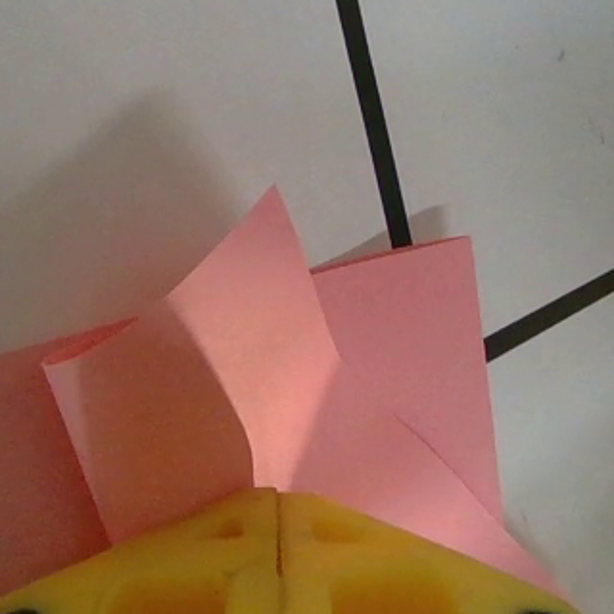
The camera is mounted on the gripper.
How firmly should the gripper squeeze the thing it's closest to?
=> Lightly, it creases easily
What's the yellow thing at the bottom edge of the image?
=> It's the gripper, with its two fingers meeting in the middle.
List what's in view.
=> folded pink paper, yellow gripper, black lines, white surface
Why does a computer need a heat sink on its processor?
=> It draws heat away from the chip so it doesn't overheat.
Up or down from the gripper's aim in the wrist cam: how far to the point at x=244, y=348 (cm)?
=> Up: 2.2 cm
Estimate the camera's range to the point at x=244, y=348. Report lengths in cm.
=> 9.0 cm
